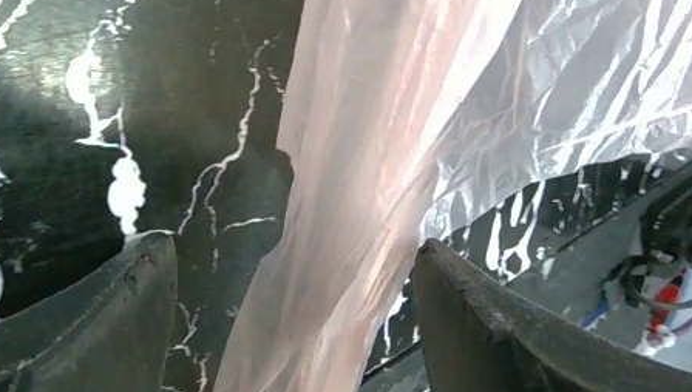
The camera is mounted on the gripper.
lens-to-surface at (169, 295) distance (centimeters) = 14.0
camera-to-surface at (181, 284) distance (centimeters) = 15.8
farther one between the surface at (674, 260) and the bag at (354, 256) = surface at (674, 260)
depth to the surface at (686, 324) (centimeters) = 57.4
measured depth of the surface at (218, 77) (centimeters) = 14.7
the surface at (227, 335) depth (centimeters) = 17.5
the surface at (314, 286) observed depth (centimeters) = 15.6
